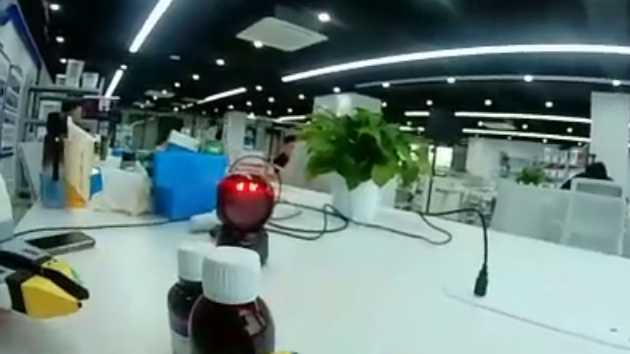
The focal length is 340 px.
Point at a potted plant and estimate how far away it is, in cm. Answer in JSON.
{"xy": [358, 148], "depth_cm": 86.5}
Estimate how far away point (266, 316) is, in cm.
16.5
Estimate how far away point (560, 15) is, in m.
2.69
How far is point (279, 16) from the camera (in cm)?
361.3
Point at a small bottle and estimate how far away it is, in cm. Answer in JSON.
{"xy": [231, 321], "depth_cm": 15.3}
